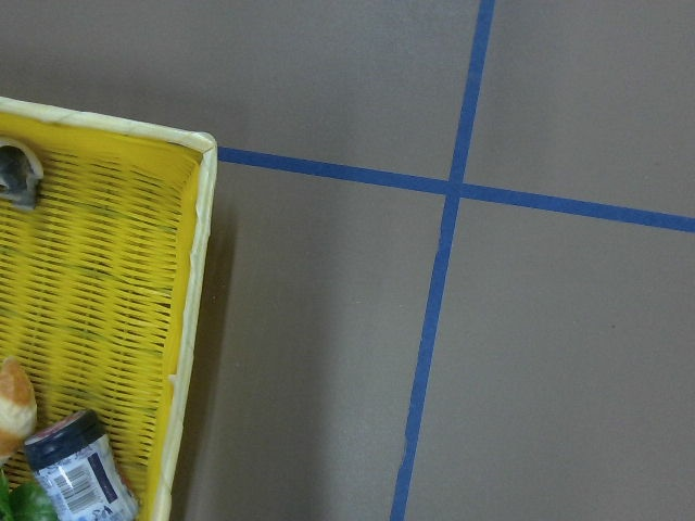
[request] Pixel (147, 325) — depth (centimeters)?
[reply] Approximately 35.8 cm
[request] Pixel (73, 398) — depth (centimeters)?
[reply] Approximately 36.5 cm
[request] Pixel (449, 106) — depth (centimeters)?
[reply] Approximately 35.1 cm
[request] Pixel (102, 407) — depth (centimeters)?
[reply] Approximately 36.5 cm
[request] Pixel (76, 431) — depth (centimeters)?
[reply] Approximately 33.3 cm
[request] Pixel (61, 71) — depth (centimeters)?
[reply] Approximately 36.5 cm
